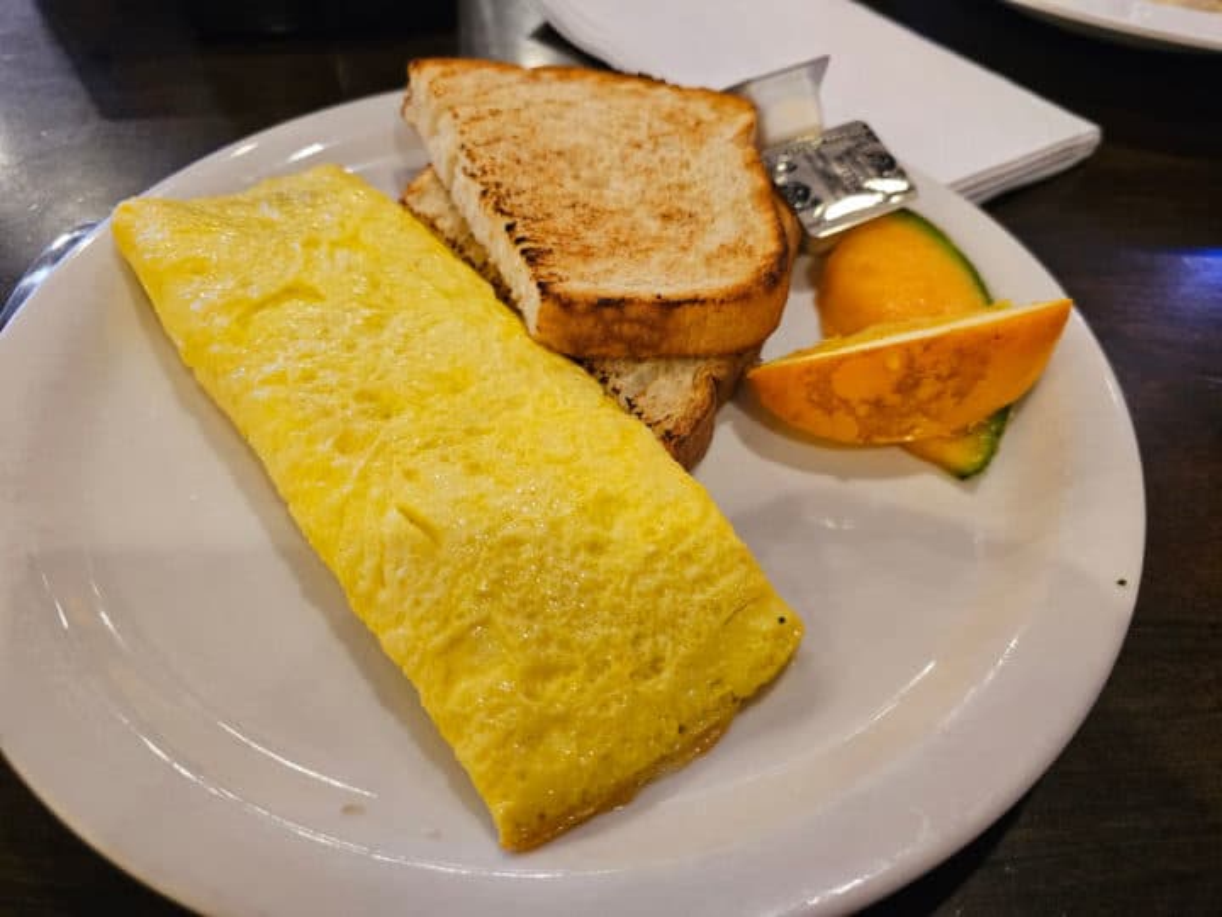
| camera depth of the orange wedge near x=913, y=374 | 10.6 in. |
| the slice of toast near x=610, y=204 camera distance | 11.6 in. |
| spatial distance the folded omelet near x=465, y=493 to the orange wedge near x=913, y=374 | 4.4 in. |
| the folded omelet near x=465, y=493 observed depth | 9.1 in. |
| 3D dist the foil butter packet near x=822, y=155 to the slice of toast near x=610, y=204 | 2.7 in. |
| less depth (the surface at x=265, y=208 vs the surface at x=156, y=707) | The surface at x=156, y=707. |
